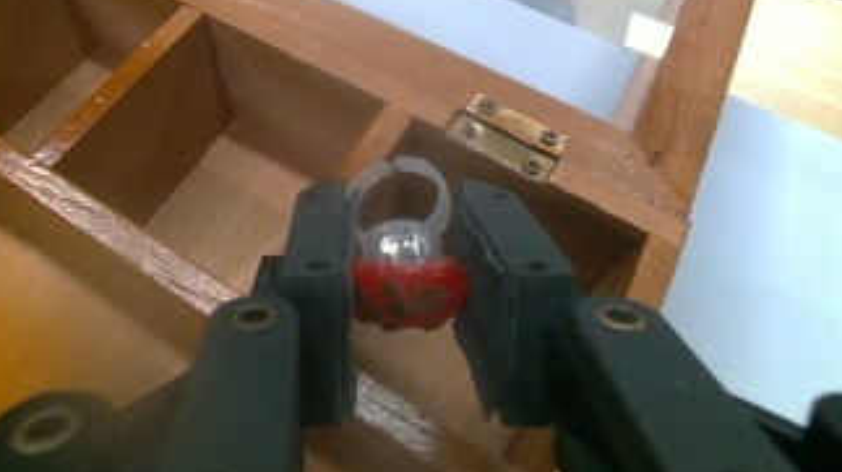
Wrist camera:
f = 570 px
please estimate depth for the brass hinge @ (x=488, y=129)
Depth: 5.2 inches.
